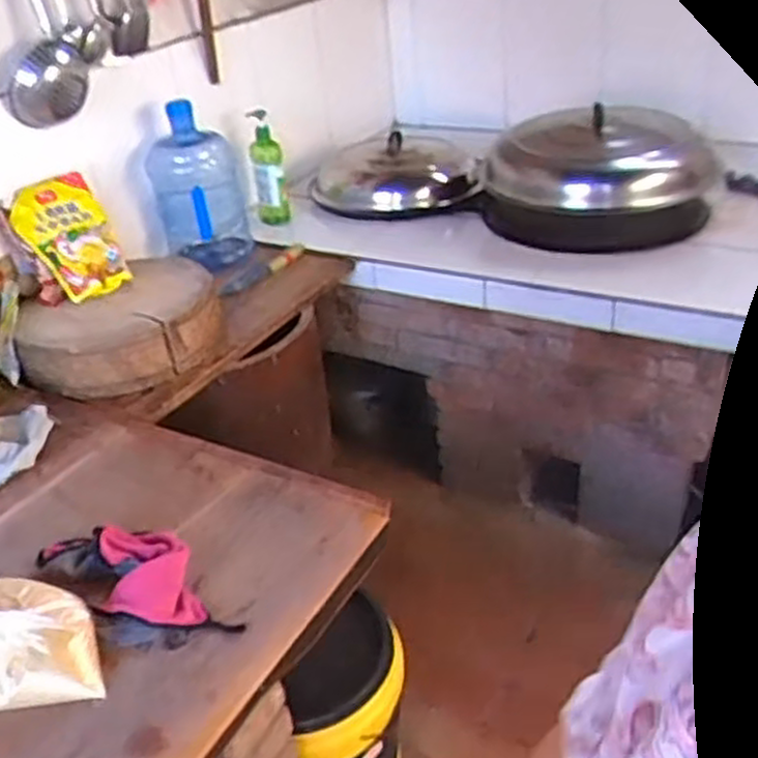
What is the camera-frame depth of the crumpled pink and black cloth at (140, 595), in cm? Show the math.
Edges: (38, 555), (245, 629)
True size parallel to the image plane ~ 28.1 cm
Size in pixels = sqrt((245 - 38)**2 + (629 - 555)**2) = 220 px
Focal length ~ 800 px
Depth = focal length * true size / size in pixels = 800 * 28.1 / 220 = 102.2 cm
